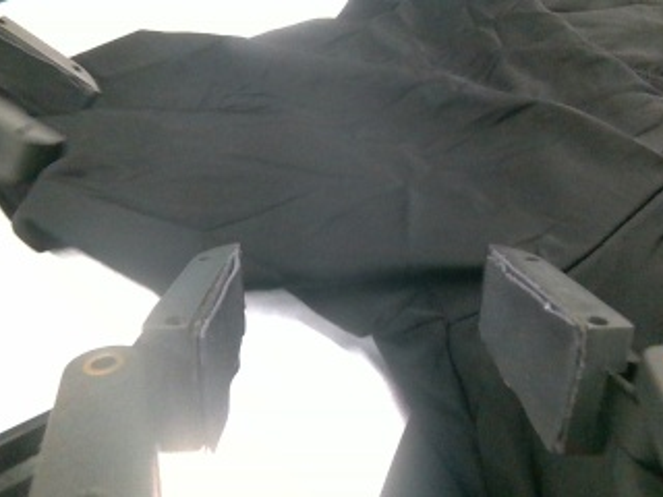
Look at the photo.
The surface at (616, 351) is how far from the camera (inches)? A rough figure will do.

3 inches

Find the depth of the surface at (114, 123). I need it in inches. A rough figure will do.

8 inches

Tell me the depth offset from the surface at (651, 413) to the surface at (618, 253). I need it in inches. A rough figure will do.

4 inches

